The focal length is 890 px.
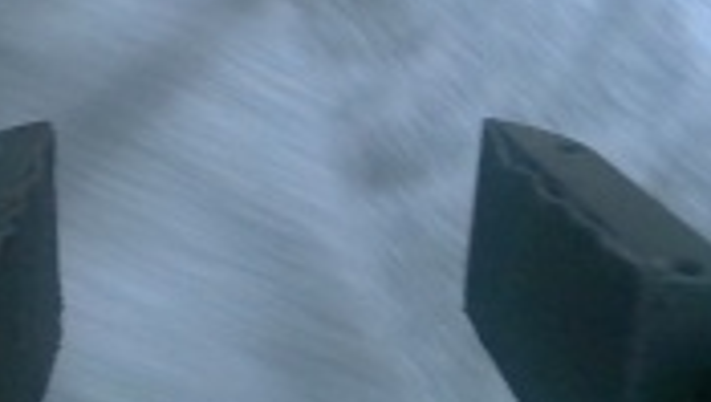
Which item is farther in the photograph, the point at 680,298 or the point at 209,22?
the point at 209,22

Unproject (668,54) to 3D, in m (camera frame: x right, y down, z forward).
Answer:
(0.071, -0.034, 0.219)

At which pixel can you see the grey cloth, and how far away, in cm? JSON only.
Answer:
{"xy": [469, 18], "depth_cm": 22.0}

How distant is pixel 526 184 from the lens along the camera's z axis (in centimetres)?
9.5

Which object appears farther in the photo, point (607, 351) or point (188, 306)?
point (188, 306)

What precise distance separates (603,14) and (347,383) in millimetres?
109

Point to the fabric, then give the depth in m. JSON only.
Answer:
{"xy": [253, 261], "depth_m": 0.187}

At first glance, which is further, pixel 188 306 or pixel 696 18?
pixel 696 18

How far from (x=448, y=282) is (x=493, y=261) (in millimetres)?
91

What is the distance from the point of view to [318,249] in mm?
190

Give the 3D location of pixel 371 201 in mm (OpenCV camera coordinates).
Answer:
(3, 0, 199)

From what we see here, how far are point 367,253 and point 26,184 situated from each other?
115 millimetres

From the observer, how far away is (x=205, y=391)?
0.575ft

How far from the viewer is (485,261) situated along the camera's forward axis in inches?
4.20

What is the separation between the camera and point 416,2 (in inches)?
8.70

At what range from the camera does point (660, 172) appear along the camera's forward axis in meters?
0.207

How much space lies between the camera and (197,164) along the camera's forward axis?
0.635 ft

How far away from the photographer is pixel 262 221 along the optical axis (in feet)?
0.625
